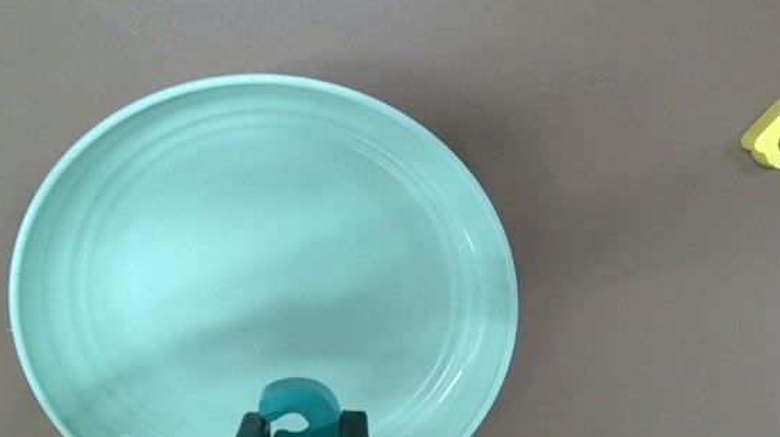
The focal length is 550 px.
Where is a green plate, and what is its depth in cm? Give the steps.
Pixel: (164, 258)
Edges: (8, 304), (512, 260)
Apparent span = √((512 − 8)² + (304 − 260)²) = 506 px
Physical span ≈ 18.8 cm
Distance = focal length × physical span ÷ apparent span = 550 × 18.8 ÷ 506 = 20.4 cm
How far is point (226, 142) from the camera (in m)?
0.209
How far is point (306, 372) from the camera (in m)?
0.244
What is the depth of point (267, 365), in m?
0.242
